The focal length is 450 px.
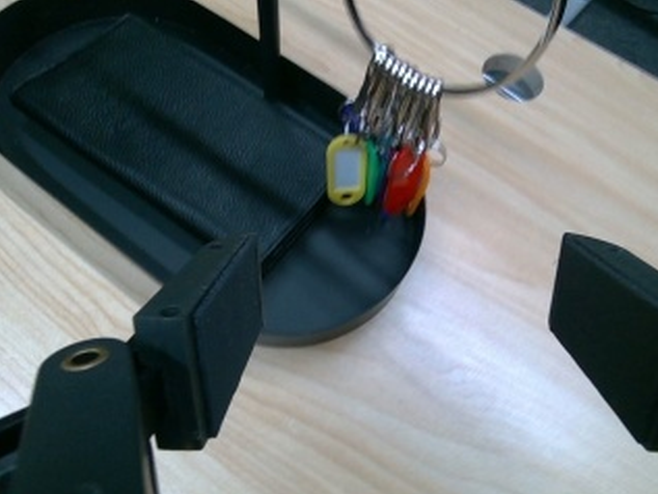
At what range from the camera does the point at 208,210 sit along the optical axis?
0.253 m

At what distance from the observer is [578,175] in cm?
30.6

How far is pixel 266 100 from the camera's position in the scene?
29.0 cm

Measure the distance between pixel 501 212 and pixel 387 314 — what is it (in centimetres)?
10.6

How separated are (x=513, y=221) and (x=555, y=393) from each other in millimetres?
109

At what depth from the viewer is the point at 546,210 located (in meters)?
0.291

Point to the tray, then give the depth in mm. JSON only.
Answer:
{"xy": [347, 279], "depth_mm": 260}

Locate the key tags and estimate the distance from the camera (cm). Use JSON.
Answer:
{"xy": [380, 169], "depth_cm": 24.6}

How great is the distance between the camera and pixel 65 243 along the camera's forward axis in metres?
0.264

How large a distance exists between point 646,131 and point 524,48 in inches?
4.63

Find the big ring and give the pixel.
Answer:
(455, 50)

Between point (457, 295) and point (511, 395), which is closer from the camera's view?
point (511, 395)

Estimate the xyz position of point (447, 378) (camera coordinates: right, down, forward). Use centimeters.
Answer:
(6.5, 7.2, 24.2)

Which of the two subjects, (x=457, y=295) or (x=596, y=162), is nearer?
(x=457, y=295)

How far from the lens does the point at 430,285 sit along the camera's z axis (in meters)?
0.264

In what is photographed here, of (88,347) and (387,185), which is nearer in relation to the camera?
(88,347)

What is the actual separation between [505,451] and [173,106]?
0.888 feet

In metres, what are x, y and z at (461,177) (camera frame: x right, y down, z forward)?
(0.090, -0.047, 0.299)

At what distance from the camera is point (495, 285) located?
26.6 centimetres

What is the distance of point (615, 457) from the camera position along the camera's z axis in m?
0.228
